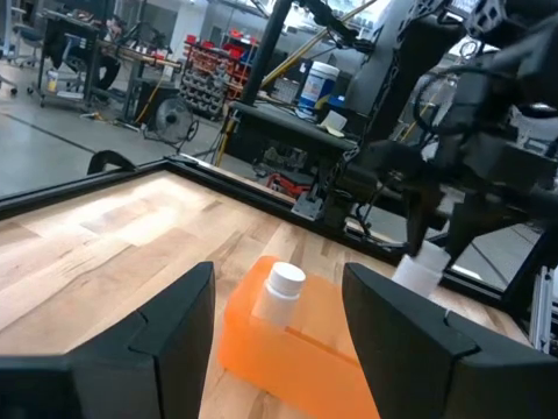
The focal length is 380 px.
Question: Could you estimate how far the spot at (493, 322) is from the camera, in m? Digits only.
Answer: 0.63

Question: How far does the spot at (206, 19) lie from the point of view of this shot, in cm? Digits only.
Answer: 396

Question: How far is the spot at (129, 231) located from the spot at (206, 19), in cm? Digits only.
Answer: 408

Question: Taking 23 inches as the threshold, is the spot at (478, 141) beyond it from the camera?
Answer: No.

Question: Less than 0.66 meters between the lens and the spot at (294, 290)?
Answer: Yes.

